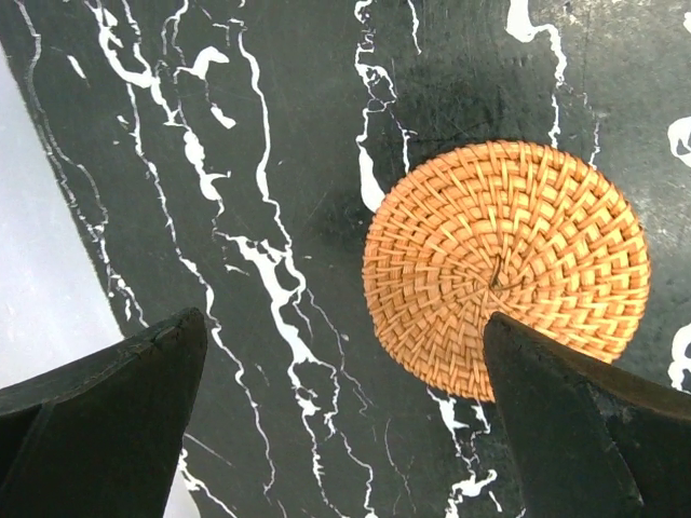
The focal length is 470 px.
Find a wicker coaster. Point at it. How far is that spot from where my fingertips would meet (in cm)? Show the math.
Where the fingertips would meet: pixel (343, 319), depth ≈ 14.9 cm
Wicker coaster: pixel (506, 231), depth ≈ 15.7 cm
Forward = object depth - fingertip depth = 15.7 - 14.9 = 0.8 cm
Right of the fingertips ≈ 5.5 cm
Down from the fingertips ≈ -2.8 cm
Total distance = √(forward² + right² + down²) = √(0.8² + 5.5² + (-2.8)²) = 6.2 cm
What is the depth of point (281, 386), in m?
0.218
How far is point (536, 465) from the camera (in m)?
0.108
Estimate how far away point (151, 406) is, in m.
0.107
